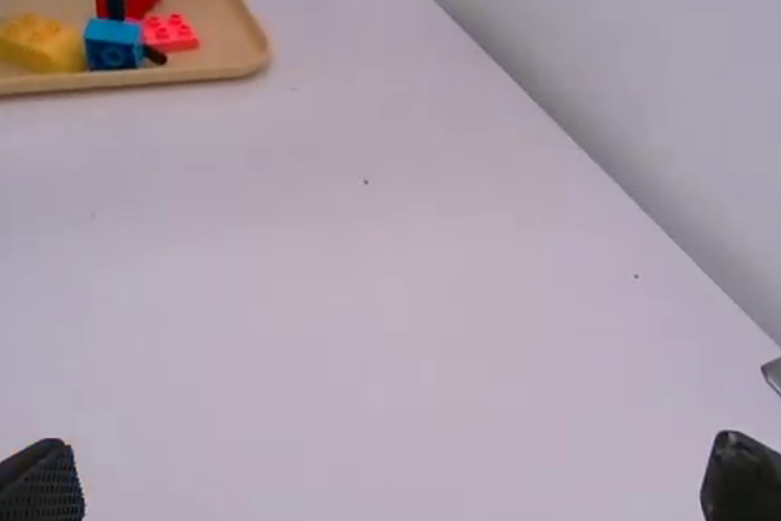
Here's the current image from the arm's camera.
<question>Is the block at pixel column 30, row 42 leftwards compared to the claw?</question>
<answer>yes</answer>
